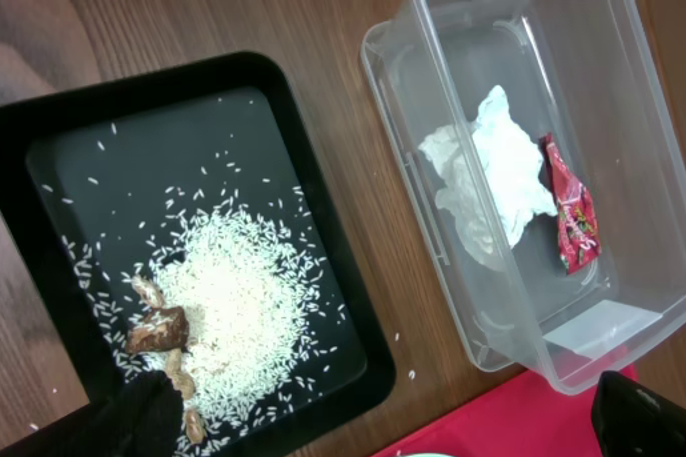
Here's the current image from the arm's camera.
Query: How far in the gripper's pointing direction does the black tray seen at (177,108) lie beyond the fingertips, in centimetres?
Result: 25.4 centimetres
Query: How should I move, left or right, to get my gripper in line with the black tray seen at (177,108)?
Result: Left
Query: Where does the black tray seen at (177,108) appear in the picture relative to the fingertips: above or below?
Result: Above
